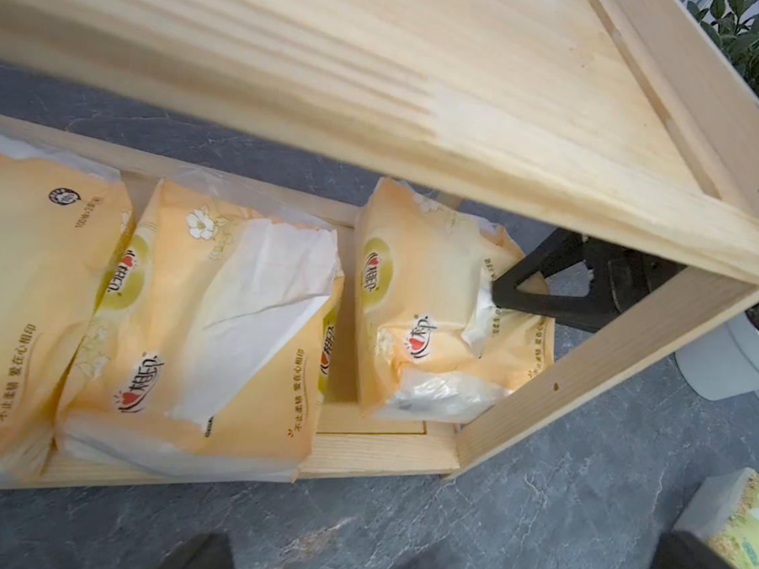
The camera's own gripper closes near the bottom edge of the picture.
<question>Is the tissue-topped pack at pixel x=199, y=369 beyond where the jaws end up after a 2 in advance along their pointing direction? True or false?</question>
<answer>true</answer>
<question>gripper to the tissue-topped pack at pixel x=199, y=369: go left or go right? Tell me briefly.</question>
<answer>Confirmed: left.</answer>
